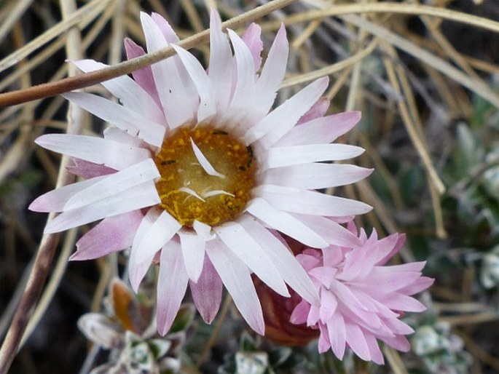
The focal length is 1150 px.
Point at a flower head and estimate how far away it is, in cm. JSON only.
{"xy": [207, 172], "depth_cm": 13.3}
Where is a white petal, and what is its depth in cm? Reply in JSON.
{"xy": [170, 78], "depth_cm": 12.7}
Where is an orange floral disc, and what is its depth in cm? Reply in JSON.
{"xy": [202, 185], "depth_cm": 13.7}
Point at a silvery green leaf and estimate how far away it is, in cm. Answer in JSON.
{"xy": [100, 330], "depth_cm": 15.0}
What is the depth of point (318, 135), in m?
0.13
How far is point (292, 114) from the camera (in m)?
0.13
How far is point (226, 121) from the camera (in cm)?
13.4
